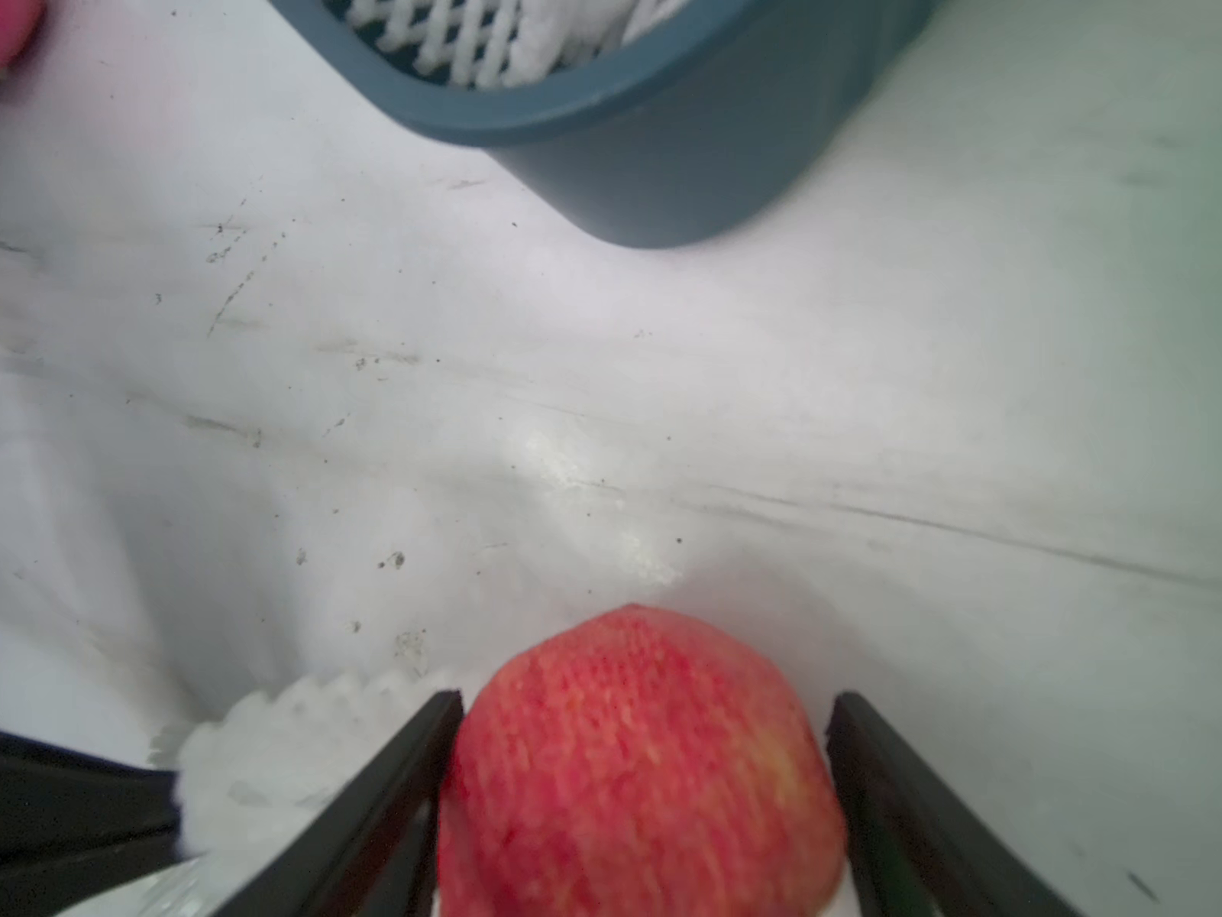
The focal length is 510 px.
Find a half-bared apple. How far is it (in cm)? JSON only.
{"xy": [643, 786], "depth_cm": 7.0}
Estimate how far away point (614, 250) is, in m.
0.133
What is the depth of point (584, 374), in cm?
13.2
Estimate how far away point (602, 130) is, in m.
0.078
